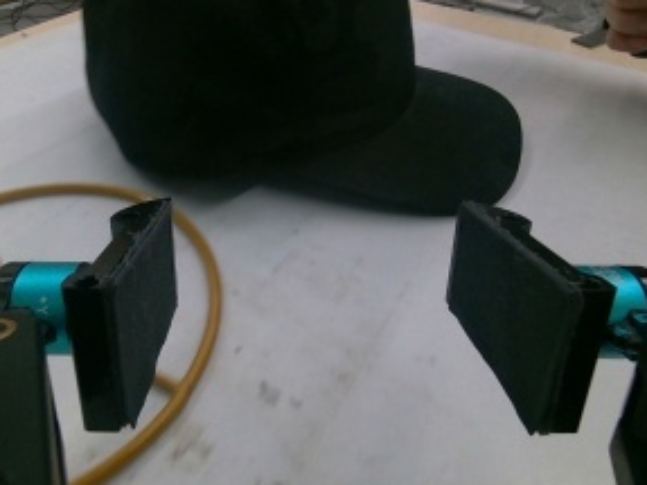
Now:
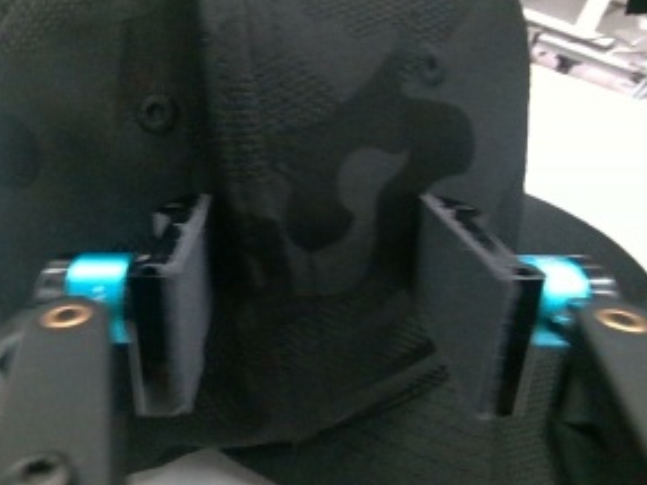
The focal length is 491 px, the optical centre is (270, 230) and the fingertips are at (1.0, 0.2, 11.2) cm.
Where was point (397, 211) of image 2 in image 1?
[335, 36]
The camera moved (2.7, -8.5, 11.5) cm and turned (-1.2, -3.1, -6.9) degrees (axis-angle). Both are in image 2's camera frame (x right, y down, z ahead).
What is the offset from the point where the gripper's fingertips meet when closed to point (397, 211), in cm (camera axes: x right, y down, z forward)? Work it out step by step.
Match in image 1: (335, 36)
Lens distortion: small
With the camera's turn undone = (335, 36) rotated by (1.2, 3.1, 6.9) degrees = (387, 33)
Shift in y = 33 - 211 = -178 px
Pixels from centre = 33 - 230 = -197 px
Depth = (focal length * move down - pixels from centre * move ahead) / shift = (491 * (-8.5) - (-197) * 11.5) / (-178) = (-4173.5 - (-2265.5)) / (-178) = -1908 / (-178) = 10.7 cm
Right of the camera = (x - centre x) * depth / focal length = (397 - 270) * 10.7 / 491 = 2.8 cm
Down from the camera = (y - centre y) * depth / focal length = (211 - 230) * 10.7 / 491 = -0.4 cm
Offset = (right, down, depth) - fingertips = (2.8, -0.4, 10.7) - (1.0, 0.2, 11.2) = (1.8, -0.6, -0.5) cm
Between the fingers? yes
